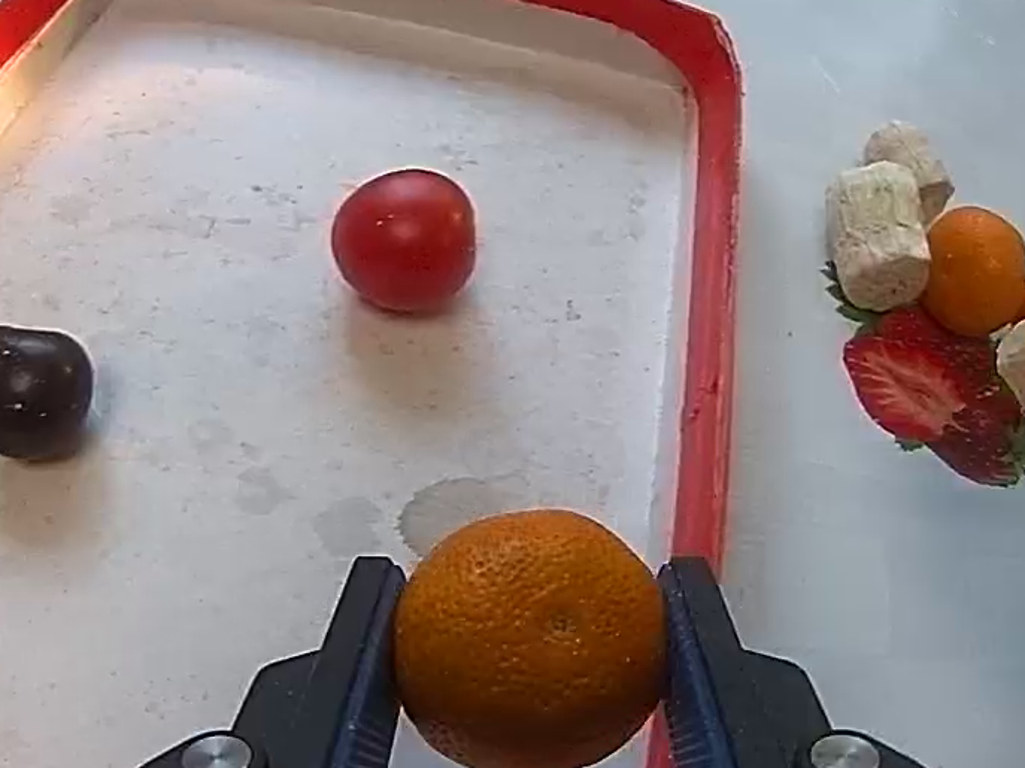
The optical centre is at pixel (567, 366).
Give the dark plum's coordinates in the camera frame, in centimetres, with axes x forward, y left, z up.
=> [16.1, 9.6, -0.9]
